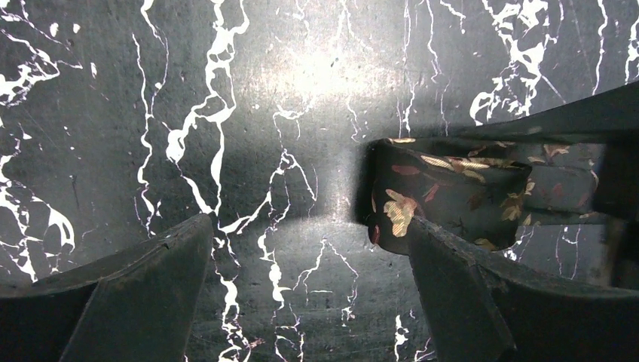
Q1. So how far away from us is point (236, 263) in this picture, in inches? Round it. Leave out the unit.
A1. 9

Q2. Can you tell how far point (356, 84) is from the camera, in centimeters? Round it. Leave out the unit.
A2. 22

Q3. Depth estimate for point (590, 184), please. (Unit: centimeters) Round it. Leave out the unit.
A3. 25

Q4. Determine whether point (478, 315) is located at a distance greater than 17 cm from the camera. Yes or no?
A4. No.

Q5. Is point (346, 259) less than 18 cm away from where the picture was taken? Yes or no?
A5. No.

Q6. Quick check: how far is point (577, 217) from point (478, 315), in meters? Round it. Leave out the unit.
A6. 0.25

